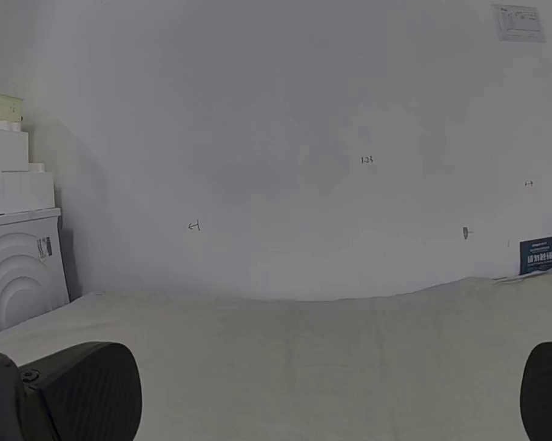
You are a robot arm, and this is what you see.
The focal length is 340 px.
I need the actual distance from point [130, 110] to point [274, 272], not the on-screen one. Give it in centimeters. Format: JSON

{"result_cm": 85.4}

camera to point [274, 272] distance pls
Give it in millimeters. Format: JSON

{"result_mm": 1228}

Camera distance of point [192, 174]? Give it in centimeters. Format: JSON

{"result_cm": 125.1}

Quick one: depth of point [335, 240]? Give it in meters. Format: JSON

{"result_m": 1.175}

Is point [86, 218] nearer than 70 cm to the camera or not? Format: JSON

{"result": false}

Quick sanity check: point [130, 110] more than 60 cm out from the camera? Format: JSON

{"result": true}

